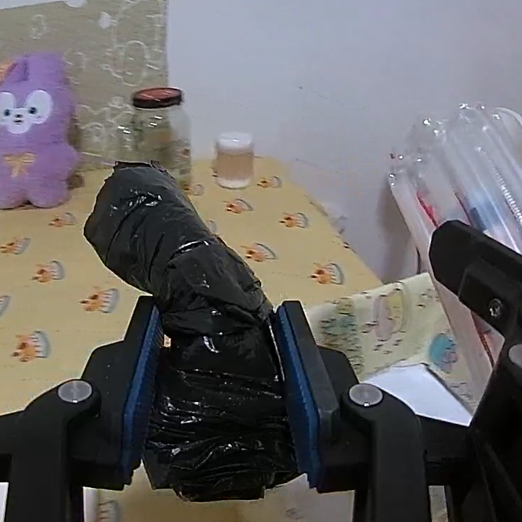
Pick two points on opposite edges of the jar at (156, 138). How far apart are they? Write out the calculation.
Physical size ≈ 7.9 cm
Endpoints: (134, 138), (190, 138)
Size in the image = 190 - 134 = 56 px
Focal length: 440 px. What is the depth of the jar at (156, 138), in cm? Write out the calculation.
Depth = focal length * physical size / size in the image = 440 * 7.9 / 56 = 62.1 cm
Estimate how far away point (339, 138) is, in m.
0.804
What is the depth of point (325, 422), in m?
0.067
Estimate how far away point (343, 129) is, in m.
0.797
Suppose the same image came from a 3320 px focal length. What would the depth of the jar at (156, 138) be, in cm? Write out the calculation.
Depth = focal length * physical size / size in the image = 3320 * 7.9 / 56 = 468.4 cm
